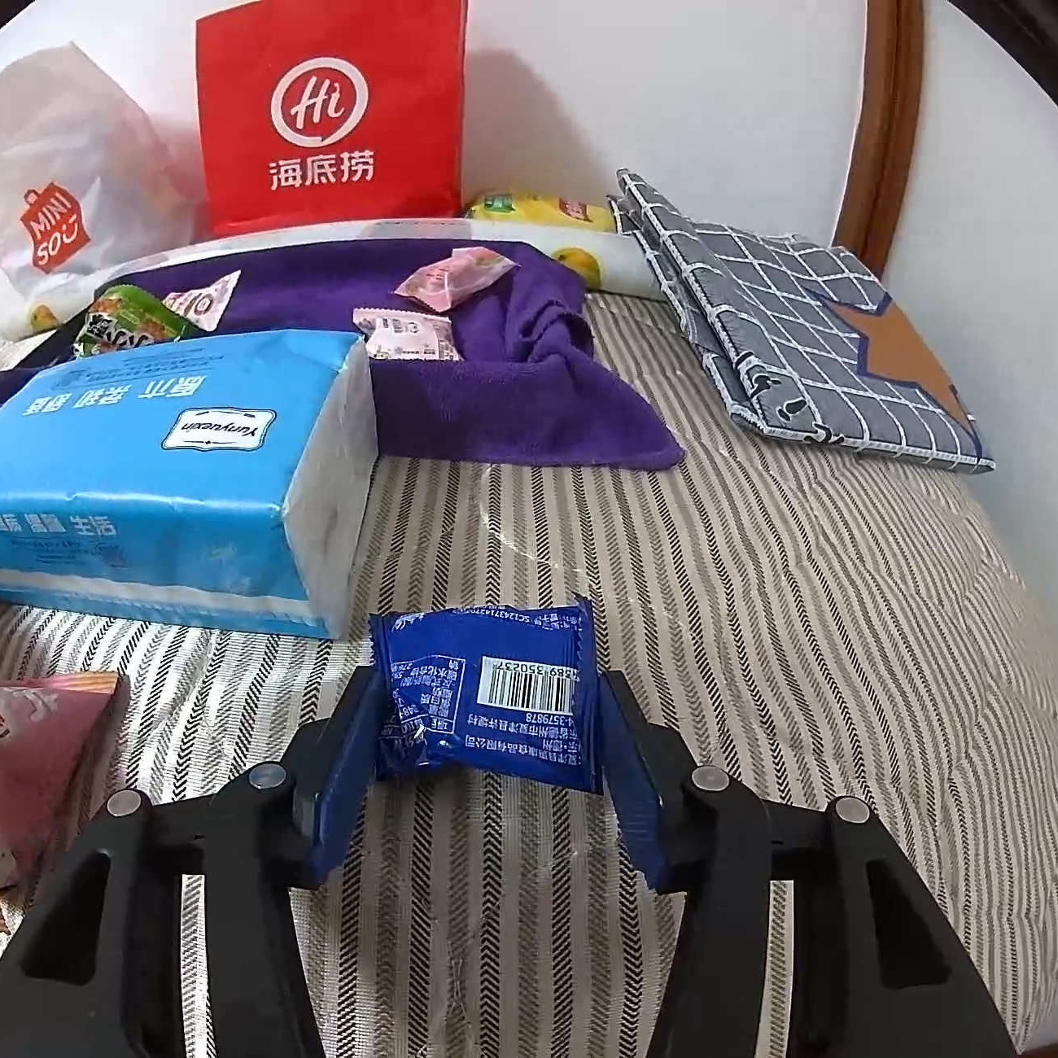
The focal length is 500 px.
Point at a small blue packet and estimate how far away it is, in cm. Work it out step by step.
Position in the image: (487, 700)
Opposite edges: (393, 706), (595, 695)
Size in the image = sqrt((595 - 393)**2 + (706 - 695)**2) = 202 px
True size ~ 4.6 cm
Depth = focal length * true size / size in the image = 500 * 4.6 / 202 = 11.4 cm
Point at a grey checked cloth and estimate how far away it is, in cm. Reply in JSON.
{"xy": [805, 325], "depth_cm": 27.6}
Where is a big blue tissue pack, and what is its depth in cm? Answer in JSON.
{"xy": [154, 480], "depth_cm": 9.4}
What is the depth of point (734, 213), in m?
0.42
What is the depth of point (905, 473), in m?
0.23
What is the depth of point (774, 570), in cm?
16.4
